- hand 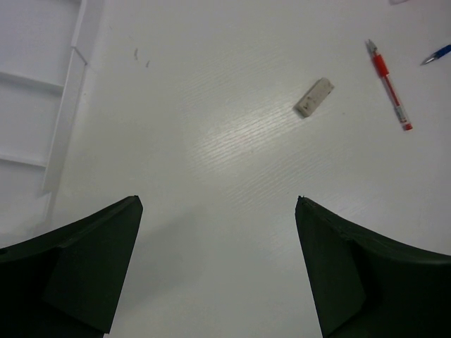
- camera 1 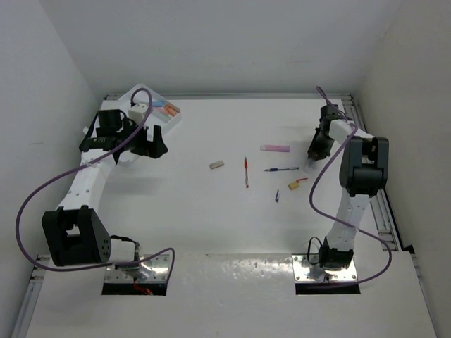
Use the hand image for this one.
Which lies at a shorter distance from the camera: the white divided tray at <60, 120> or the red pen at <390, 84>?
the white divided tray
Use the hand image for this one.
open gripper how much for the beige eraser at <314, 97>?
~2.3 cm
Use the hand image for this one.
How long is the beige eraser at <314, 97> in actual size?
~6.0 cm
